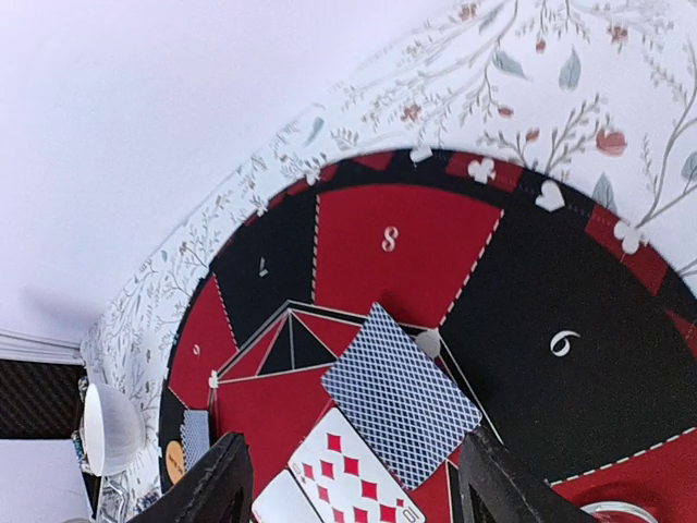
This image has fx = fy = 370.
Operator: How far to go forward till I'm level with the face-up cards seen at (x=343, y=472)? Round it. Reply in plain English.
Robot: Along where the gripper points, the separation between its tips and the face-up cards seen at (x=343, y=472) is 2 in.
